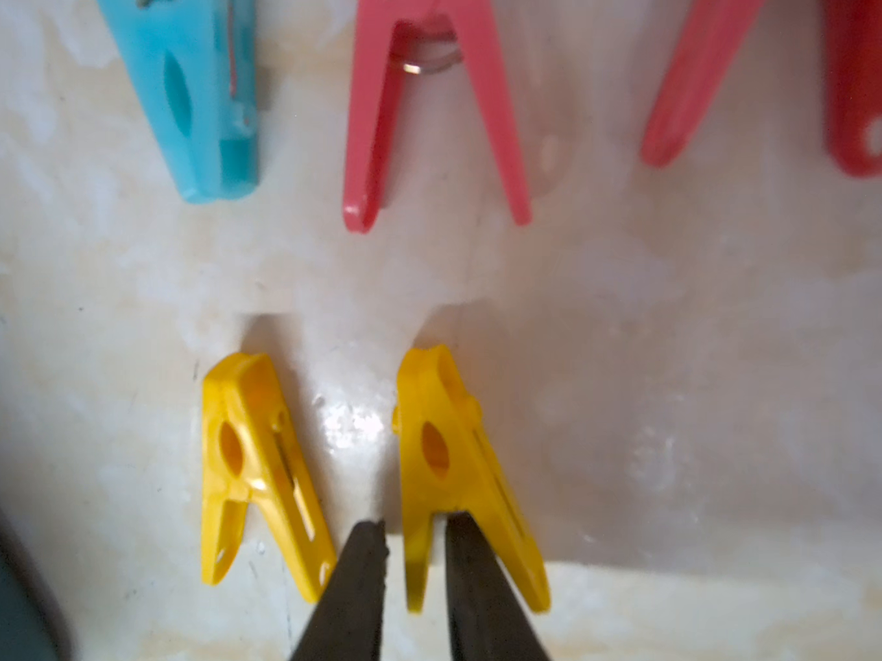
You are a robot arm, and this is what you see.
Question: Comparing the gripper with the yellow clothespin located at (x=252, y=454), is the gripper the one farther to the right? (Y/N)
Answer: Y

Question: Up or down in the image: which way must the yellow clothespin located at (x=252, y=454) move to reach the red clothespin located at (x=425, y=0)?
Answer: up

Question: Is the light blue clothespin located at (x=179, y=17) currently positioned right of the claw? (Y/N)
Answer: N

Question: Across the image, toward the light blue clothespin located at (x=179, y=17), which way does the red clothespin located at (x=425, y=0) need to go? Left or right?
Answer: left

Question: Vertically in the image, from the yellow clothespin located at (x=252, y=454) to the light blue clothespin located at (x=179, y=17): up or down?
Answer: up

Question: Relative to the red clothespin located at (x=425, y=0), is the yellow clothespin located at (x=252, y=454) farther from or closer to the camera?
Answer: farther

